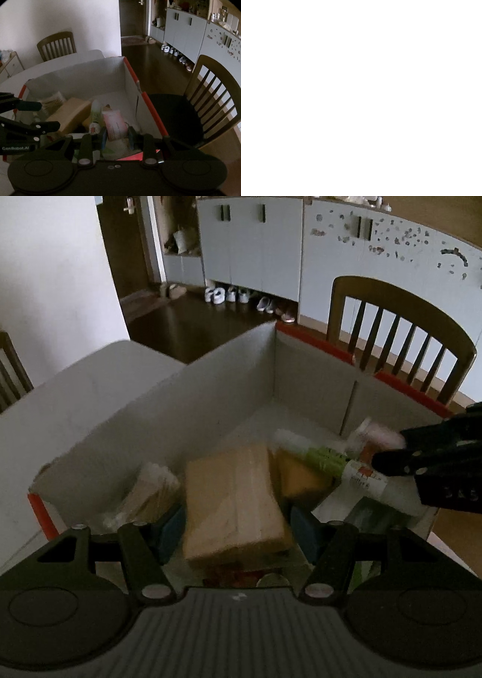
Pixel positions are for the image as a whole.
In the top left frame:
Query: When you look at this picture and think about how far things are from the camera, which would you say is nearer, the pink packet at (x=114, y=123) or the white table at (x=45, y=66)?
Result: It looks like the pink packet is nearer.
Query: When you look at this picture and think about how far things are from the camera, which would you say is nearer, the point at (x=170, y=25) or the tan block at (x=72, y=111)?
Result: It looks like the tan block at (x=72, y=111) is nearer.
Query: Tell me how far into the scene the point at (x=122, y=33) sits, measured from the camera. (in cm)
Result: 249.2 cm from the camera.
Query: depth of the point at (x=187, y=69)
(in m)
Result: Estimated at 1.637 m.
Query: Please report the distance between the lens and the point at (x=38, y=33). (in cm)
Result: 80.7 cm from the camera.
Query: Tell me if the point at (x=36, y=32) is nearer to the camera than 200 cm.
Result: Yes.
